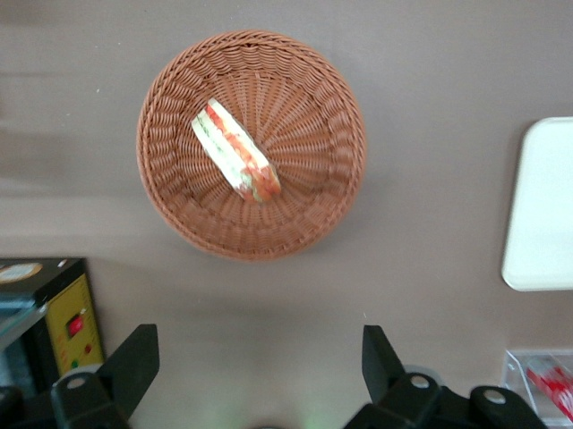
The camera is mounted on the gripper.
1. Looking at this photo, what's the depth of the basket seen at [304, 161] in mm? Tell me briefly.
The basket seen at [304, 161] appears at a camera distance of 490 mm.
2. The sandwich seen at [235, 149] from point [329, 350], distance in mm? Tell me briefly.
Point [329, 350] lies at a distance from the sandwich seen at [235, 149] of about 390 mm.
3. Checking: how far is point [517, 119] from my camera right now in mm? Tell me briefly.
In this image, the depth of point [517, 119] is roughly 484 mm.
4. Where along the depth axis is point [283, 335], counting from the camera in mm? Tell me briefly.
Along the camera's viewing axis, point [283, 335] is 589 mm out.
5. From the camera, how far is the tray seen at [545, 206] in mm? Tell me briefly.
From where the picture was taken, the tray seen at [545, 206] is about 520 mm away.
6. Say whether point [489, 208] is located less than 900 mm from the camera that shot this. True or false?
True.
